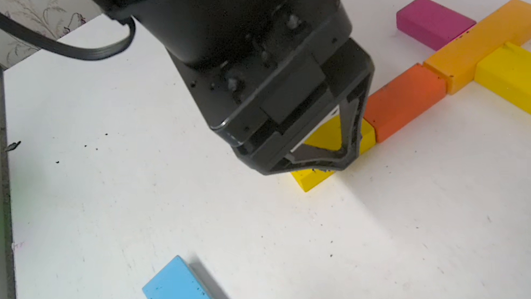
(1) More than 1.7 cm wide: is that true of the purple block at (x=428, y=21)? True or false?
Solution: true
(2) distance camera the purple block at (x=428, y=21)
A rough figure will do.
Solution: 29 cm
